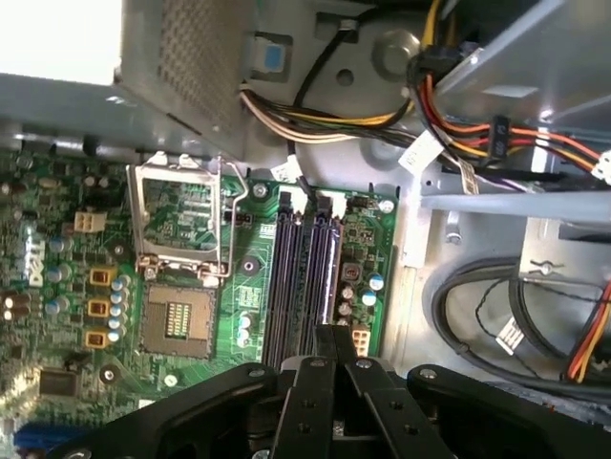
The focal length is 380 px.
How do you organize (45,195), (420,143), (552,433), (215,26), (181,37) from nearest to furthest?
(552,433) → (181,37) → (215,26) → (420,143) → (45,195)

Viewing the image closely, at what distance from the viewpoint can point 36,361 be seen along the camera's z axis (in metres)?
0.221

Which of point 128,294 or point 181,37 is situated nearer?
point 181,37

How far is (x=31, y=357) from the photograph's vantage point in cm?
22.0

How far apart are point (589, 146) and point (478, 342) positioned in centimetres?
12.9

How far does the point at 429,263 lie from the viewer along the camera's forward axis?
0.233 m

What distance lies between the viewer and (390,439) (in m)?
0.076

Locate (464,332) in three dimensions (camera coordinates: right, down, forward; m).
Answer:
(0.101, 0.062, 0.239)

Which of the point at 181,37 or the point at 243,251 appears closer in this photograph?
the point at 181,37

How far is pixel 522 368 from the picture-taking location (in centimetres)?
23.6

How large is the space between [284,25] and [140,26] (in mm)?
161

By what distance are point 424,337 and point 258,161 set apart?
0.150m

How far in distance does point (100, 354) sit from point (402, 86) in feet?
0.777

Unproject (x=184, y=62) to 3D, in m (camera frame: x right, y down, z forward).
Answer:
(-0.034, -0.048, 0.104)

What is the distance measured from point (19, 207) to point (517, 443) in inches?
9.99

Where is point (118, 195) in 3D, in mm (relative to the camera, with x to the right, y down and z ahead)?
(-105, -22, 211)

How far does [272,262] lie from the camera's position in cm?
21.1

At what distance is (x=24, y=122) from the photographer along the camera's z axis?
0.153m

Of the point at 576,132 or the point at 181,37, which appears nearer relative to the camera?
the point at 181,37

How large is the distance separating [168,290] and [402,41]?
0.197 metres

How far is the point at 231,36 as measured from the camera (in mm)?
159

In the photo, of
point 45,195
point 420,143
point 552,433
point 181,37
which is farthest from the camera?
point 45,195

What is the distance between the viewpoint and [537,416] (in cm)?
8.6
